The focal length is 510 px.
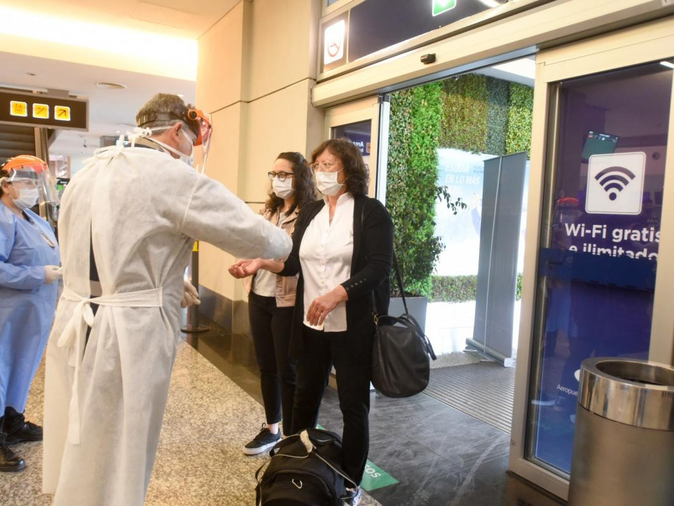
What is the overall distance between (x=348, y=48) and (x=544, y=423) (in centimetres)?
289

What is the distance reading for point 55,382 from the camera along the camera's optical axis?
1593mm

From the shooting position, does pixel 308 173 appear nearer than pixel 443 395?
Yes

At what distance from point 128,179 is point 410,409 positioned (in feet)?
9.14

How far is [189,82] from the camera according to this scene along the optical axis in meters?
7.68

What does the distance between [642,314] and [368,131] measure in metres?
2.38

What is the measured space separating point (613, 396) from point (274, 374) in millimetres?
1691

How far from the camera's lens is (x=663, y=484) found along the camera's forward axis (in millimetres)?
1497

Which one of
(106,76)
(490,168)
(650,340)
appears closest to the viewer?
(650,340)

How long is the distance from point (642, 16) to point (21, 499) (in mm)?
3314

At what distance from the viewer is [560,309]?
249 cm

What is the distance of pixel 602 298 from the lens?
229 cm

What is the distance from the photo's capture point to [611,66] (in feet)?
7.17

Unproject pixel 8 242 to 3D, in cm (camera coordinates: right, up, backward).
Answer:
(-162, 5, -250)

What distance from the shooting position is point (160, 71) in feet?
24.2

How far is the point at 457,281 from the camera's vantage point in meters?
5.50

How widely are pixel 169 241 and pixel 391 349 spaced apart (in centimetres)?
100

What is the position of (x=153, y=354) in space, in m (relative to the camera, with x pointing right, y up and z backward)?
(-0.53, -0.29, -1.46)

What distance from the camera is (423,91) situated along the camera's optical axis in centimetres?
523

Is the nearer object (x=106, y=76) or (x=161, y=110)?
(x=161, y=110)

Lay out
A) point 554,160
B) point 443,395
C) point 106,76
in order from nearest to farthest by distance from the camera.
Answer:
point 554,160 < point 443,395 < point 106,76

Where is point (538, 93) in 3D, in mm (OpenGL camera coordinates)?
(997, 786, -2516)

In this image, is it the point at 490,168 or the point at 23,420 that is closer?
the point at 23,420
